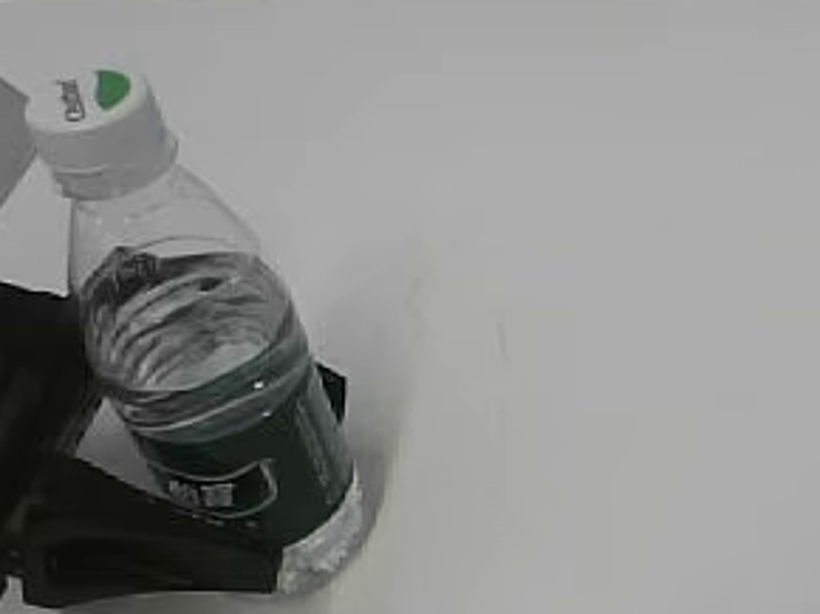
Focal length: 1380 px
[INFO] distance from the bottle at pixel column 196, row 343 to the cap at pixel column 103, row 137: 6.4cm.
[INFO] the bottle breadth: 5.7cm.
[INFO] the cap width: 3.0cm.
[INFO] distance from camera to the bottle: 38.2cm.
